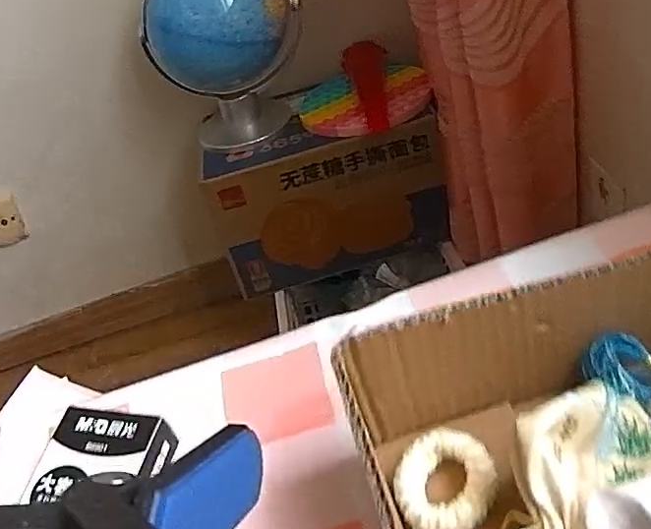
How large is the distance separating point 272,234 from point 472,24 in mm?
432

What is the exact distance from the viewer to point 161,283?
1.32m

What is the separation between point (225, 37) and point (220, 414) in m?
0.65

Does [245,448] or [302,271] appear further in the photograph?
[302,271]

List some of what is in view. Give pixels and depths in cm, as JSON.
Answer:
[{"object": "cream scrunchie", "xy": [444, 481], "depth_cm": 29.4}, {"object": "cream drawstring pouch", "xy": [575, 467], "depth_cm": 24.6}, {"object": "open cardboard box", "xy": [586, 305], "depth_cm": 29.2}]

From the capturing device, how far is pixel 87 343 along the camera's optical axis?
1361mm

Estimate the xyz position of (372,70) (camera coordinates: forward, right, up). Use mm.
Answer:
(1079, 65, 292)

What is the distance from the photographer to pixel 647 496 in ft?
0.73

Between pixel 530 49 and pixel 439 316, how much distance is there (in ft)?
1.85

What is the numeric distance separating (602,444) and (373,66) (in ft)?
2.99

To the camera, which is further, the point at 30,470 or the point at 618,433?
the point at 30,470

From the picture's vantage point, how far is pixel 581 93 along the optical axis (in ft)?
2.65

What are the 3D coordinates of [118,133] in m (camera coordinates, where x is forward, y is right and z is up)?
(1.158, -0.345, 0.210)

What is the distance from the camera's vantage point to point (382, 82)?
1.05m

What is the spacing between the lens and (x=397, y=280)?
109.1 centimetres

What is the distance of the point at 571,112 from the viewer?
821mm

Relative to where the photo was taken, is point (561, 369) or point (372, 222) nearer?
point (561, 369)

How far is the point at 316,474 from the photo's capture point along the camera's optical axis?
33.0 cm
